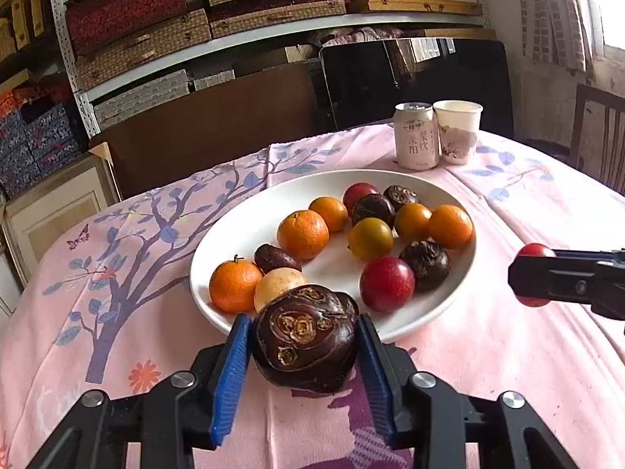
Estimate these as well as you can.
- the dark wrinkled fruit located at x=301, y=342 est. width: 0.037 meters
- the dark wrinkled fruit located at x=301, y=342 depth value: 0.104 meters
- measured depth of the small orange fruit located at x=301, y=234: 0.265 meters
